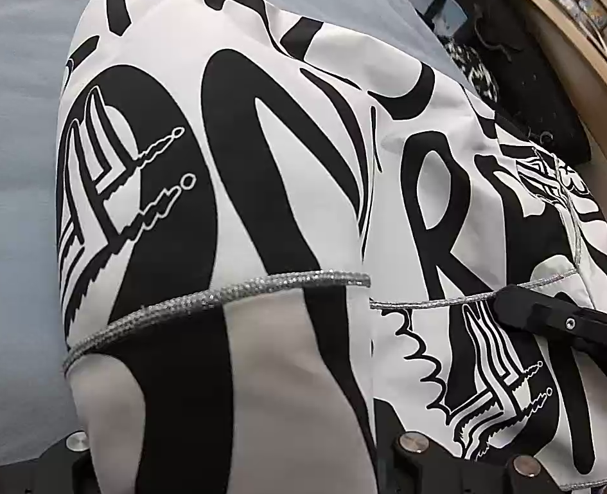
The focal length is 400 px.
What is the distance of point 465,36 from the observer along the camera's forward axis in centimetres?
92.8

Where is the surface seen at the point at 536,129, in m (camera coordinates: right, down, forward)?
(0.590, -0.291, 0.832)

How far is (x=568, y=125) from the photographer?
2.605 ft

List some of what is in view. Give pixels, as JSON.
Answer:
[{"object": "black-and-white printed garment", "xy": [244, 165]}]

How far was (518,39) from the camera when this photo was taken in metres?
0.81

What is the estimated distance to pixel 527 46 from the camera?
811 mm

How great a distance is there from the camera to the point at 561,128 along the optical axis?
797 mm

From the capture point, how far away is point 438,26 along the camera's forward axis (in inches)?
39.95

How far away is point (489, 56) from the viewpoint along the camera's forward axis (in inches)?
34.60

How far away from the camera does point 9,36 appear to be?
244 mm
